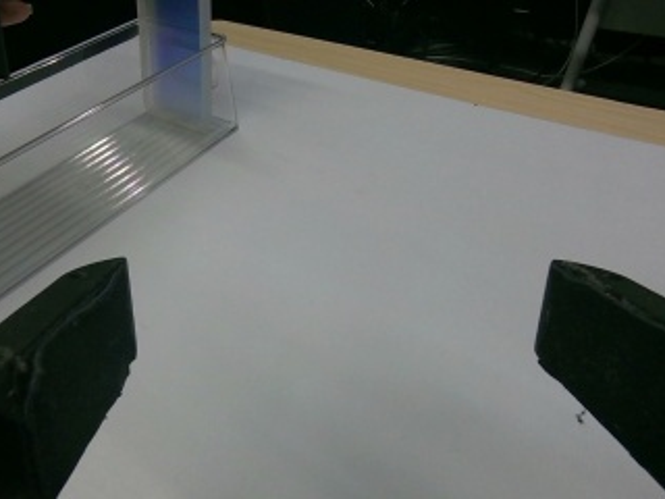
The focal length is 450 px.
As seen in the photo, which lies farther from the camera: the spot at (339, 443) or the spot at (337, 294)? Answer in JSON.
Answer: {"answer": "spot at (337, 294)"}
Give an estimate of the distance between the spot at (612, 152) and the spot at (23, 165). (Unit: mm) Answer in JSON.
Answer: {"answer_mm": 433}
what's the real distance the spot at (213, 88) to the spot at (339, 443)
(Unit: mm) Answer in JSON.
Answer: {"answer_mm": 263}
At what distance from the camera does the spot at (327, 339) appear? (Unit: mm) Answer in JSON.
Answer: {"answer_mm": 224}
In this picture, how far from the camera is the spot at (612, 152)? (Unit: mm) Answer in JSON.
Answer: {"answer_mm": 323}
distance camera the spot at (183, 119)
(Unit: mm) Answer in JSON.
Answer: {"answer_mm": 358}
